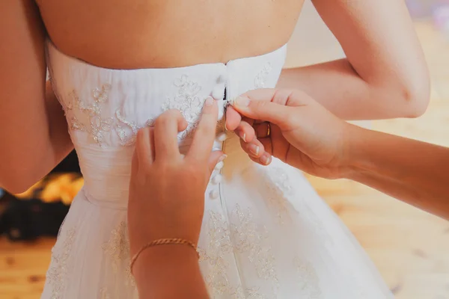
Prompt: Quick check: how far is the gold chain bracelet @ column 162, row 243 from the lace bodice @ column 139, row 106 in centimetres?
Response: 15.6cm

